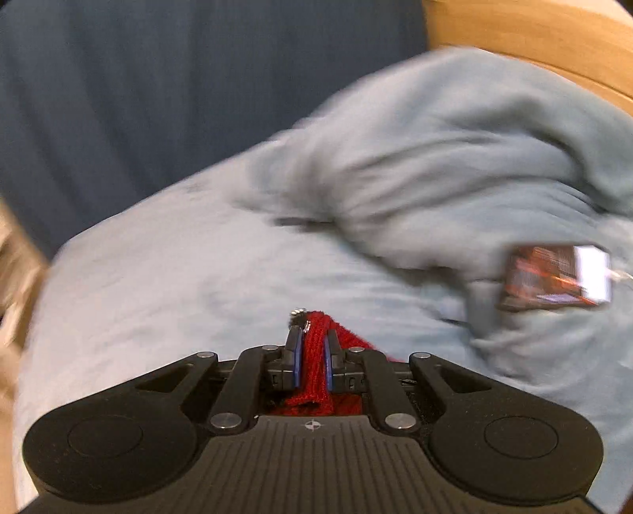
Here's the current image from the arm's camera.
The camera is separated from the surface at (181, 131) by 99 cm.
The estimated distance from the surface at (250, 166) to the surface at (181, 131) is 47 cm.
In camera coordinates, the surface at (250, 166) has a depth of 79 cm.
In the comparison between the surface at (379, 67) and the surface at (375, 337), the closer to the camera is the surface at (375, 337).
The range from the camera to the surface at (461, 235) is 36 cm.
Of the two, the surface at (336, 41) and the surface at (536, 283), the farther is the surface at (336, 41).
